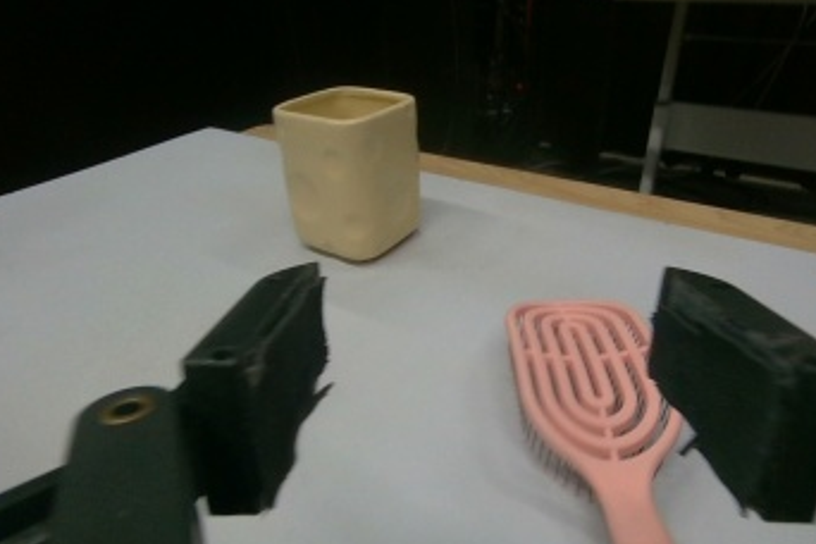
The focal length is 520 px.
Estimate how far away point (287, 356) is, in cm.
8.0
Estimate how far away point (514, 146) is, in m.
1.97
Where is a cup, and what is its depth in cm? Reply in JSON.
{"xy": [342, 125], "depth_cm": 33.3}
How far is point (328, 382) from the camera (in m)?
0.29
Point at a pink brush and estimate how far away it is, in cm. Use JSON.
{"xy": [607, 423], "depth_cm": 22.3}
